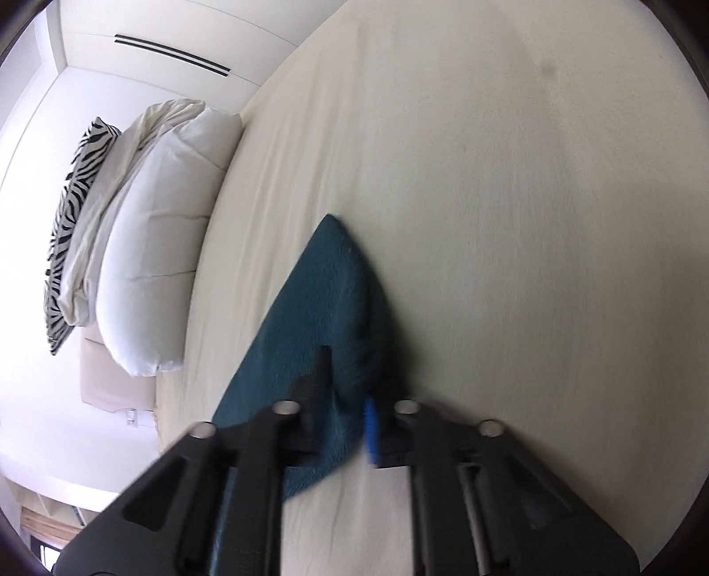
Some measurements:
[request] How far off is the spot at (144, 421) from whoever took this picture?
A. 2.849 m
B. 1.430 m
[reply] B
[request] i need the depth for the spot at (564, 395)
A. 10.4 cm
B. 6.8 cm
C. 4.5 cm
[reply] B
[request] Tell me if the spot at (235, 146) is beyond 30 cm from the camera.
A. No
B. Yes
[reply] B
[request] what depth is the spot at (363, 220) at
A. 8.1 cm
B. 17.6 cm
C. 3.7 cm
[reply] B
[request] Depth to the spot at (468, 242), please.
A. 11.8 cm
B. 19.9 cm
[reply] A
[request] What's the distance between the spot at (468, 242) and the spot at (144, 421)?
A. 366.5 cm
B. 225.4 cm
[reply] B
